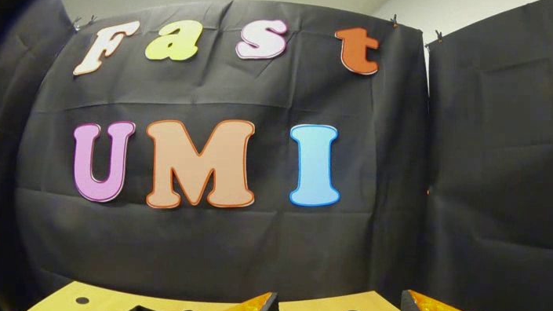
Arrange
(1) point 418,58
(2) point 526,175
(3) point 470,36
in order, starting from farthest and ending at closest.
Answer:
(1) point 418,58 → (3) point 470,36 → (2) point 526,175

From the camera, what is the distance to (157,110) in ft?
3.065

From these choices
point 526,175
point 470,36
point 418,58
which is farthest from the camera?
point 418,58

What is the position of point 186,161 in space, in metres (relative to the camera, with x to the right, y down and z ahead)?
(-0.327, 0.011, 0.899)

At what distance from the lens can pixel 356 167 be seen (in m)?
0.987

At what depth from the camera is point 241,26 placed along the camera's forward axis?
1.108 meters

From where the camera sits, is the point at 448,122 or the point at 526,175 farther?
the point at 448,122

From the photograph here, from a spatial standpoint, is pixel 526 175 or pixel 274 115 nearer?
pixel 526 175

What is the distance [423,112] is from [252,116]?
2.591ft

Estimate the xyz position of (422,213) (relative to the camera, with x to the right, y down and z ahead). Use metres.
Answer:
(0.657, 0.281, 1.009)

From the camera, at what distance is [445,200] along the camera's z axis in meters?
0.911

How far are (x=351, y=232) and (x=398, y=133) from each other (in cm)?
52.7

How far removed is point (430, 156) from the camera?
1052 millimetres

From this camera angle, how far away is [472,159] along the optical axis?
0.809 metres

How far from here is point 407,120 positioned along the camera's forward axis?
1.062m

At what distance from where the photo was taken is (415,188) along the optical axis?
3.343 feet

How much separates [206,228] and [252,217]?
0.172 meters

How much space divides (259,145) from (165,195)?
40.1 cm

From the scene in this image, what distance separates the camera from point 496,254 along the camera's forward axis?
1.995 ft

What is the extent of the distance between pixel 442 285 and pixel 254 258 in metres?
0.818

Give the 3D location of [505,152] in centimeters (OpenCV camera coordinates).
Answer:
(79.8, -5.8, 66.1)

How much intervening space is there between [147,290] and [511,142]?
58.21 inches
